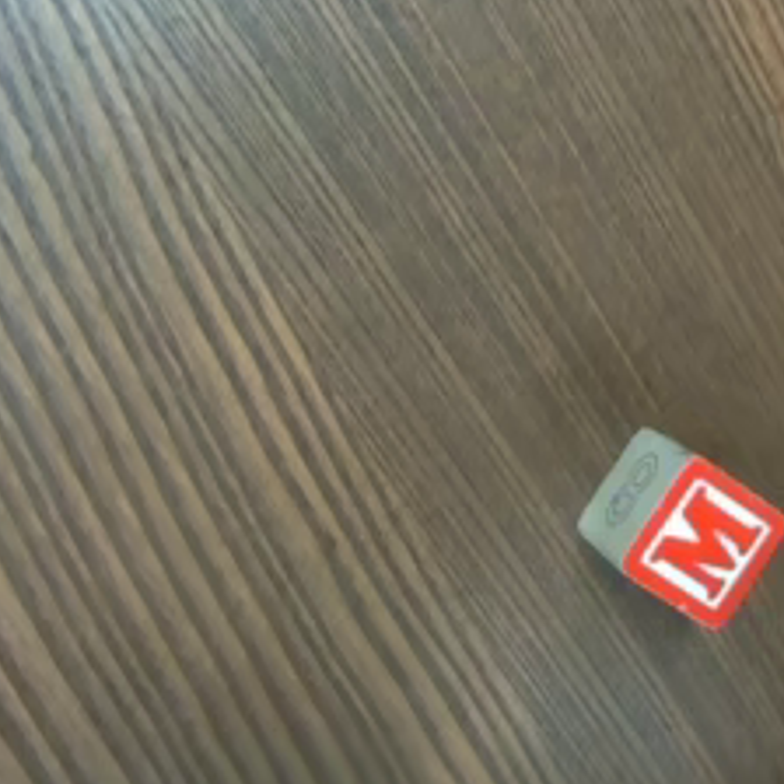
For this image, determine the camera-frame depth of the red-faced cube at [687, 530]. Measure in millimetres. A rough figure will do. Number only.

248

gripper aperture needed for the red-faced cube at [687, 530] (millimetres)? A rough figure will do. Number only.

41

